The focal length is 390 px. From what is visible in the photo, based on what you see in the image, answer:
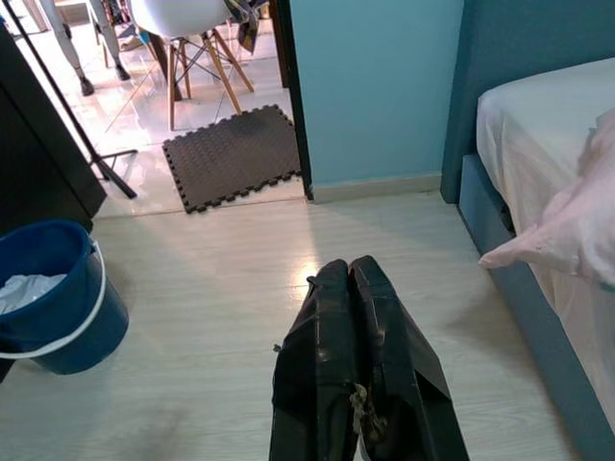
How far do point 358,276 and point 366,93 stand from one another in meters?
1.024

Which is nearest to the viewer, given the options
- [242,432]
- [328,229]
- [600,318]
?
[600,318]

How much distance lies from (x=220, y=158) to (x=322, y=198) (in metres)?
0.484

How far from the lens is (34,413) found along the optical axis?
0.883m

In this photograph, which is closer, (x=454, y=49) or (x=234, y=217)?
(x=454, y=49)

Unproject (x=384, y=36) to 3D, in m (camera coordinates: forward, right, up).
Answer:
(0.943, 0.182, 0.453)

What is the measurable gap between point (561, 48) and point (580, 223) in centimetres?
68.6

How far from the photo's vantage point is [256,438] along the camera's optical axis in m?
0.787

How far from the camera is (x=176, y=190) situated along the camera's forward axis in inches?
55.77

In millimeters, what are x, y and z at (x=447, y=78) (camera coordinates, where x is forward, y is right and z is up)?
(1009, 355, 378)

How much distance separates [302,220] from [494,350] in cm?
63.5

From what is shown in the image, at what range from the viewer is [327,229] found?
3.872 feet

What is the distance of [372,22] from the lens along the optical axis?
920 millimetres

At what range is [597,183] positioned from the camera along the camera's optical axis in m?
0.431

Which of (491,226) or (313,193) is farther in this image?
(313,193)

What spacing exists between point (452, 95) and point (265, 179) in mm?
660

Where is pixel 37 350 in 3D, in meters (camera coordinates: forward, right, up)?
(0.848, -0.592, -0.273)

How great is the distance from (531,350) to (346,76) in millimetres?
761

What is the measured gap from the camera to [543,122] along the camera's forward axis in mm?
737

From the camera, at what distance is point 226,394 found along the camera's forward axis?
85.6 centimetres

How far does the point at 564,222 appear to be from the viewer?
1.388ft

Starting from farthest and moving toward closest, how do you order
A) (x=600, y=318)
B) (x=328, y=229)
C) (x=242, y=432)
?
(x=328, y=229)
(x=242, y=432)
(x=600, y=318)

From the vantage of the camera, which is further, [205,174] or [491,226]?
[205,174]
